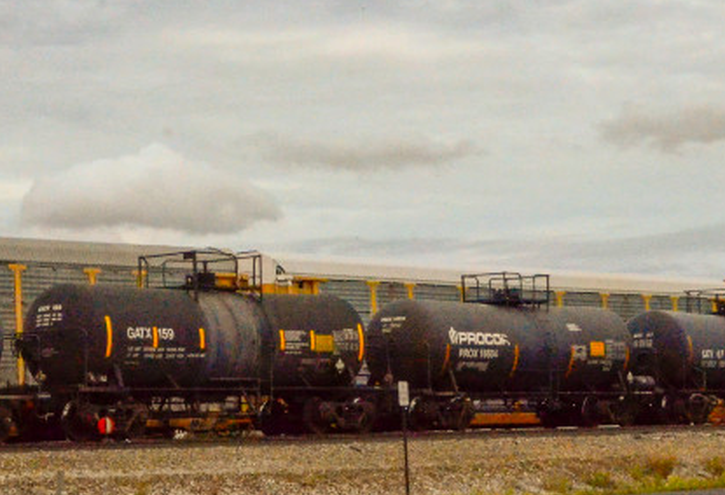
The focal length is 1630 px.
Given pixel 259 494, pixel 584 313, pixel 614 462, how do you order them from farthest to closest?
pixel 584 313
pixel 614 462
pixel 259 494

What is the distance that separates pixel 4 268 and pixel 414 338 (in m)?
10.8

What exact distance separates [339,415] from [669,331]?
11868 millimetres

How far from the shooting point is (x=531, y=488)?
34.2 metres

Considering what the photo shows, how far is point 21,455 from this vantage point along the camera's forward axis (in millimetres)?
28165

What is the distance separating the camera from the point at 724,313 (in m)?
50.1

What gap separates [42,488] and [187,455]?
3.49 metres

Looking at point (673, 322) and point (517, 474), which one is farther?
point (673, 322)

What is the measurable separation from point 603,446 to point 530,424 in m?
10.8

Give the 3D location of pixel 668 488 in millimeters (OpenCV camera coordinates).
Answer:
(6519, 5177, 35764)

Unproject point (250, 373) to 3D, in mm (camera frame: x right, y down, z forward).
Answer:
(-2501, 2815, 36317)

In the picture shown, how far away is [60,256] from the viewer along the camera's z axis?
4453 cm

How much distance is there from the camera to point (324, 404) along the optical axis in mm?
38611

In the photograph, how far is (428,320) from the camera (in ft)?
130

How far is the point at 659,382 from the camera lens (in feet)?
153

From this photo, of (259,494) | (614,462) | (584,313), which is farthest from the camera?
(584,313)

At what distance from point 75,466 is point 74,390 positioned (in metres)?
4.94

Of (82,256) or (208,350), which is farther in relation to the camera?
(82,256)

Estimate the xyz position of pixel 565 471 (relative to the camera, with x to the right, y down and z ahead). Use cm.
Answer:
(433, 482, 3567)

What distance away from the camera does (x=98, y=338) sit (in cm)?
3308

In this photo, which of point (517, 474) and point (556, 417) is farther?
point (556, 417)

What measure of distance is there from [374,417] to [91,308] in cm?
914

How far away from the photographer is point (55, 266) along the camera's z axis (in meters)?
44.0
